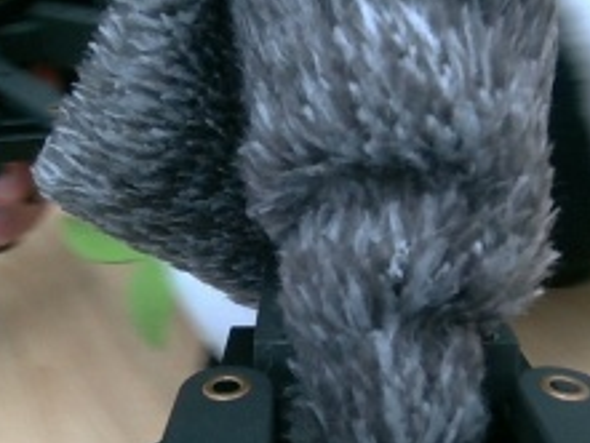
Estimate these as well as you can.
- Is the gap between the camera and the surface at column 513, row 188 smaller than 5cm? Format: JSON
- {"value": false}
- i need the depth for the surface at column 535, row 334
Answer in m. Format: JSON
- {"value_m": 0.226}
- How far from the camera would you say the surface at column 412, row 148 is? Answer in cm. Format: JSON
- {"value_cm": 6.9}
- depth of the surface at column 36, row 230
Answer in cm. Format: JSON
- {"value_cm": 35.5}
